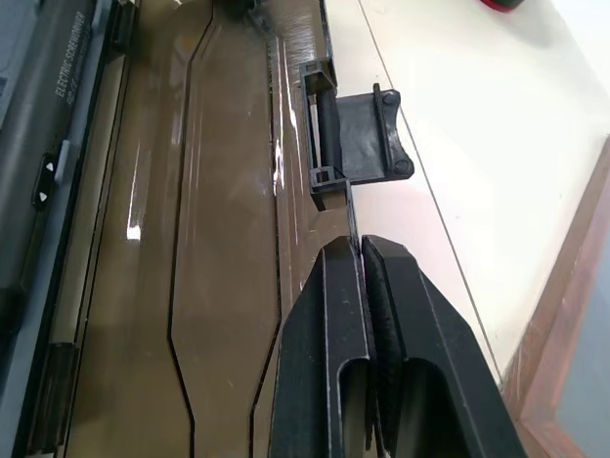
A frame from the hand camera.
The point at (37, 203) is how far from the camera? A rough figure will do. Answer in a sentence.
Relative to the camera, the point at (37, 203) sits at a depth of 12 cm.
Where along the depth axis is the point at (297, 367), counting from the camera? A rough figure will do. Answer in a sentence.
The camera is separated from the point at (297, 367) by 6 cm.
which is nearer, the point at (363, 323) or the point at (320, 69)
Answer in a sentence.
When the point at (363, 323) and the point at (320, 69) are compared by distance to the camera, the closer is the point at (363, 323).
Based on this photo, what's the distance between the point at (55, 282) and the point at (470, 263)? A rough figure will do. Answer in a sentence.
Measured in 3D, the distance from the point at (55, 282) to the point at (470, 263) is 22 cm.
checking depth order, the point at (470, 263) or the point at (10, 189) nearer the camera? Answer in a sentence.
The point at (470, 263) and the point at (10, 189) differ in depth, and the closer of them is the point at (10, 189).
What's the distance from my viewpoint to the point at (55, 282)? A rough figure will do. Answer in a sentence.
The distance between the lens and the point at (55, 282) is 12 cm.
